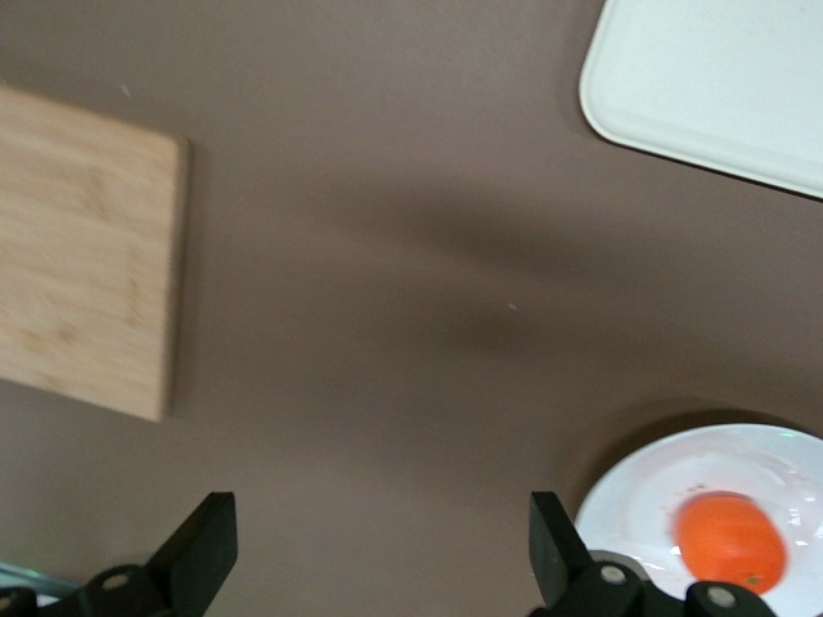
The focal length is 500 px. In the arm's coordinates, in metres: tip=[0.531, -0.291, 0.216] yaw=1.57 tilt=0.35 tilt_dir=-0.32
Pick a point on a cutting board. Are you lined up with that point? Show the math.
Cutting board: pixel (93, 185)
Spot straight below the gripper: (434, 274)
Gap right in the image ≈ -0.243 m
Gap up in the image ≈ 0.068 m
Image right, in the arm's axes = (cos(yaw), sin(yaw)) = (cos(1.57), sin(1.57)) = (0.001, 1.000)
Image up, in the arm's axes = (-sin(yaw), cos(yaw)) = (-1.000, 0.001)
Move = gap right × image right + gap up × image up = -0.243 × (0.001, 1.000) + 0.068 × (-1.000, 0.001) = (-0.068, -0.243) m
Goal = tip + move = (0.531, -0.291) + (-0.068, -0.243) = (0.463, -0.534) m
Distance to move = √((-0.068)² + (-0.243)²) = 0.252 m
Lined up (within 0.02 m)? 0.252 ≥ 0.02, so no
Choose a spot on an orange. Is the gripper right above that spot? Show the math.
Orange: pixel (729, 543)
Spot straight below the gripper: (434, 274)
Gap right in the image ≈ 0.228 m
Gap up in the image ≈ -0.194 m
Image right, in the arm's axes = (cos(yaw), sin(yaw)) = (cos(1.57), sin(1.57)) = (0.001, 1.000)
Image up, in the arm's axes = (-sin(yaw), cos(yaw)) = (-1.000, 0.001)
Move = gap right × image right + gap up × image up = 0.228 × (0.001, 1.000) + (-0.194) × (-1.000, 0.001) = (0.194, 0.228) m
Goal = tip + move = (0.531, -0.291) + (0.194, 0.228) = (0.725, -0.063) m
Distance to move = √(0.194² + 0.228²) = 0.299 m
Lined up (within 0.02 m)? 0.299 ≥ 0.02, so no
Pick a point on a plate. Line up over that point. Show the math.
Plate: pixel (767, 463)
Spot straight below the gripper: (434, 274)
Gap right in the image ≈ 0.254 m
Gap up in the image ≈ -0.139 m
Image right, in the arm's axes = (cos(yaw), sin(yaw)) = (cos(1.57), sin(1.57)) = (0.001, 1.000)
Image up, in the arm's axes = (-sin(yaw), cos(yaw)) = (-1.000, 0.001)
Move = gap right × image right + gap up × image up = 0.254 × (0.001, 1.000) + (-0.139) × (-1.000, 0.001) = (0.139, 0.254) m
Goal = tip + move = (0.531, -0.291) + (0.139, 0.254) = (0.670, -0.037) m
Distance to move = √(0.139² + 0.254²) = 0.290 m
Lined up before moving (within 0.02 m)? 0.290 ≥ 0.02, so no
